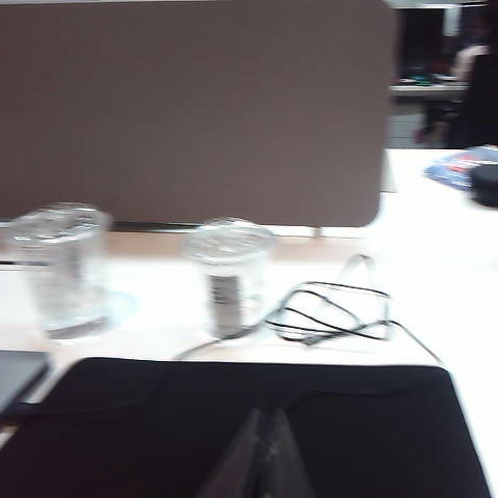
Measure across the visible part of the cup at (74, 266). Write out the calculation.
Physical size ≈ 14.0 cm
Edges: (51, 204), (97, 329)
Size in the image = √((97 − 51)² + (329 − 204)²) = 133 px
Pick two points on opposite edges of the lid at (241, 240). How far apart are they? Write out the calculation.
Physical size ≈ 8.7 cm
Edges: (186, 240), (273, 240)
Size in the image = 273 − 186 = 87 px
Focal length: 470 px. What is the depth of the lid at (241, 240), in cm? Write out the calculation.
Distance from the camera = focal length × physical size ÷ size in the image = 470 × 8.7 ÷ 87 = 47.0 cm
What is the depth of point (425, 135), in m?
3.900
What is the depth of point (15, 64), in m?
0.683
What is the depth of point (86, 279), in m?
0.479
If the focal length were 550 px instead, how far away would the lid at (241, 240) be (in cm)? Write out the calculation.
Distance from the camera = focal length × physical size ÷ size in the image = 550 × 8.7 ÷ 87 = 55.0 cm
